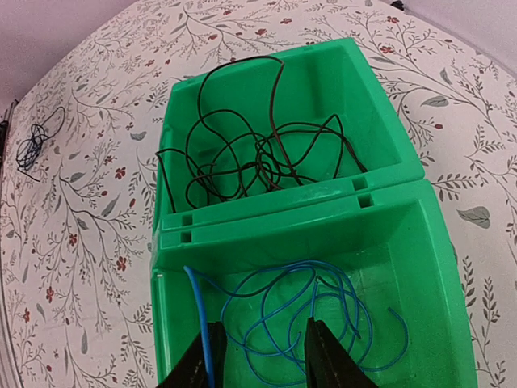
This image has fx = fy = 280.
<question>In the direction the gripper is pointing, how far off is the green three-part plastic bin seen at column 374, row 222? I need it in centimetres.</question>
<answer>5.0</answer>
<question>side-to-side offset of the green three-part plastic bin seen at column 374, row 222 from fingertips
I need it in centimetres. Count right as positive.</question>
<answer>+5.7</answer>
